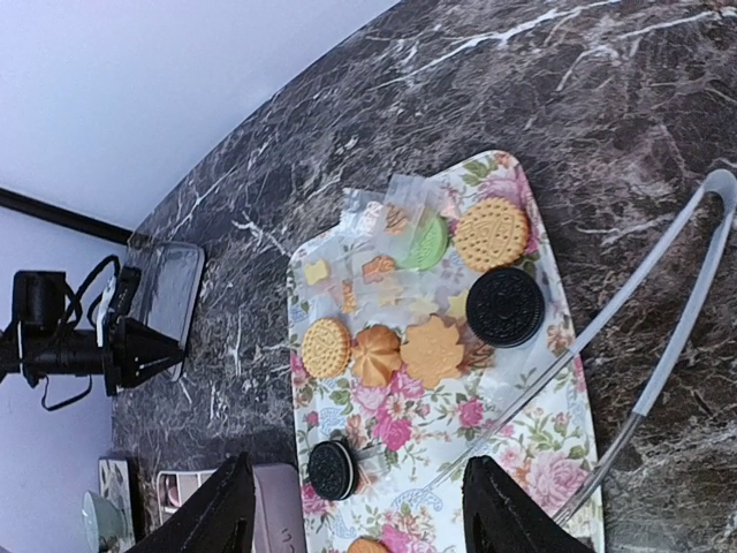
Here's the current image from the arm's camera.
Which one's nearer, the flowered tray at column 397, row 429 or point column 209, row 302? The flowered tray at column 397, row 429, I think.
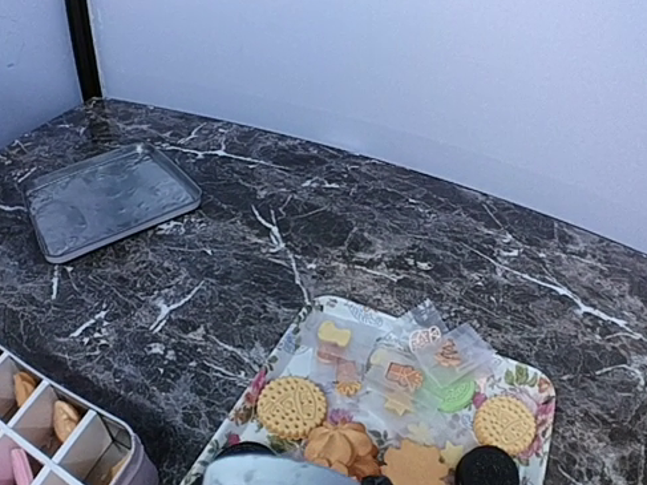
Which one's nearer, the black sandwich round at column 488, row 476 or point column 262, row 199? The black sandwich round at column 488, row 476, I think.
